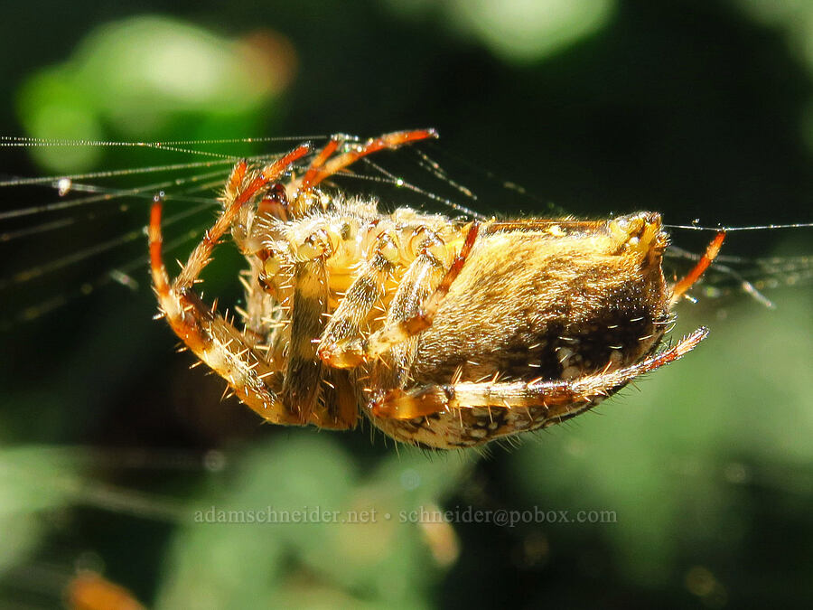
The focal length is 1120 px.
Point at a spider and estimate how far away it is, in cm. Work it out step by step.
Location: (420, 305)
Opposite edges: (154, 283), (705, 333)
Size in pixels = sqrt((705 - 154)**2 + (333 - 283)**2) = 553 px
Physical size ~ 2.0 cm
Depth = focal length * physical size / size in pixels = 1120 * 2.0 / 553 = 4.1 cm
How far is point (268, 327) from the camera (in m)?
0.046
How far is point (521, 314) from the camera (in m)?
0.039
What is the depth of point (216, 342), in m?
0.042
